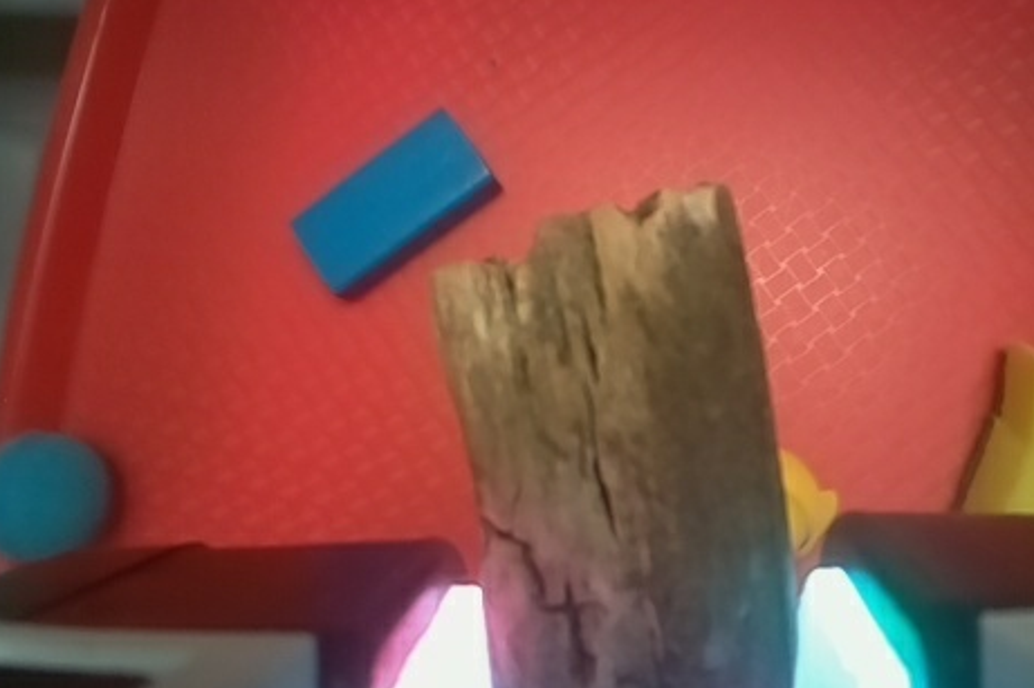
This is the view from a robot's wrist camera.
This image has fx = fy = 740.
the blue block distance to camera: 9 inches
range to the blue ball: 9 inches
